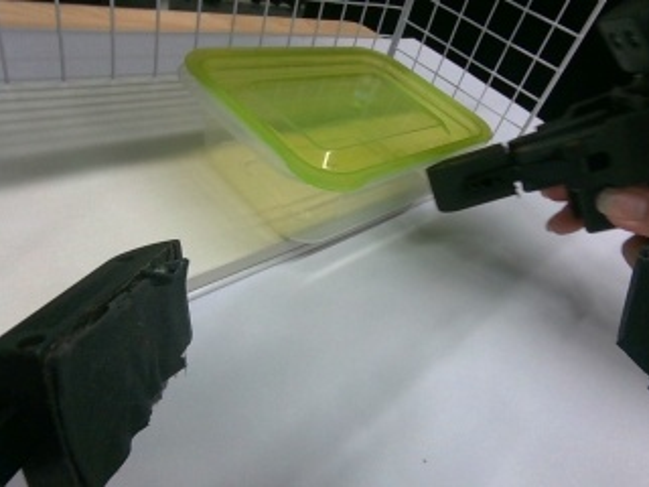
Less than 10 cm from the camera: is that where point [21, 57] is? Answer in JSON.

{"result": false}

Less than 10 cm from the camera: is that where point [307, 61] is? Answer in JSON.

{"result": false}

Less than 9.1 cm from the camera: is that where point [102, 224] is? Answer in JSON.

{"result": false}

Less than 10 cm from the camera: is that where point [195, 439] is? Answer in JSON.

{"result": false}

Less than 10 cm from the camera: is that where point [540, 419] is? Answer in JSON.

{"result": false}

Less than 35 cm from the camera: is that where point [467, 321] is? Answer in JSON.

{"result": true}

